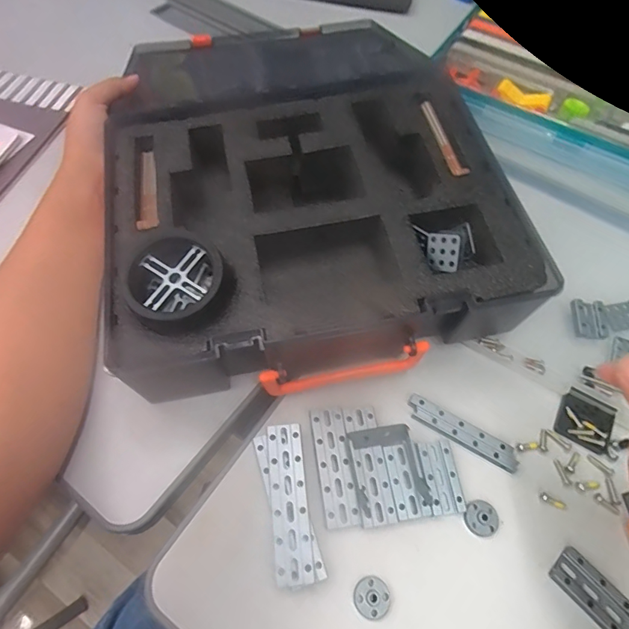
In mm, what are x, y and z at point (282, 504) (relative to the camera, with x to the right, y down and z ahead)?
(-20, 123, 272)

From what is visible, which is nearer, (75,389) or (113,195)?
(75,389)

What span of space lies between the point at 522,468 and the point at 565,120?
370 mm

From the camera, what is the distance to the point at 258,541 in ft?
0.918

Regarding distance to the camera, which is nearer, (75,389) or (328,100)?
(75,389)

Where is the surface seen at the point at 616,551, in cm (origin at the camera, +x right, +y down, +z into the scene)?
(20.0, 15.7, 28.1)

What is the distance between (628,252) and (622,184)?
0.075m

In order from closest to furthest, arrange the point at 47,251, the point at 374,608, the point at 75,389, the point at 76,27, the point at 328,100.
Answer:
the point at 374,608
the point at 75,389
the point at 47,251
the point at 328,100
the point at 76,27

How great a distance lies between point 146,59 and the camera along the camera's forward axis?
1.644 feet

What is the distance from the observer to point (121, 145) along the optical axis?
35.0cm

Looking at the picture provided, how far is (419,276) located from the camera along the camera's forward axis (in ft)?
0.956

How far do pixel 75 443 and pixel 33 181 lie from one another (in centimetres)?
29.1

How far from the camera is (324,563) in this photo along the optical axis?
267 mm

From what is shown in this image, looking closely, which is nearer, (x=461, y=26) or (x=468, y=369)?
(x=468, y=369)

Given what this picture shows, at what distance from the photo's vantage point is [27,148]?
43.5 centimetres

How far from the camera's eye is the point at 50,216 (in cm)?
33.2

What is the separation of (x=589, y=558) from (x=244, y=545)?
22.8 centimetres

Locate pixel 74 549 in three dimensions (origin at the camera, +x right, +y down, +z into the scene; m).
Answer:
(-0.438, 0.429, 0.773)

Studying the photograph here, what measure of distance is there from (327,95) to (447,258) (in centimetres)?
19.0

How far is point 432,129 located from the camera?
360 millimetres

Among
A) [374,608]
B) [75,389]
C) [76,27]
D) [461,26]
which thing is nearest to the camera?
[374,608]

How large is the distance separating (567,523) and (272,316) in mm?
246

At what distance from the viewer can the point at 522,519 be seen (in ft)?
0.948
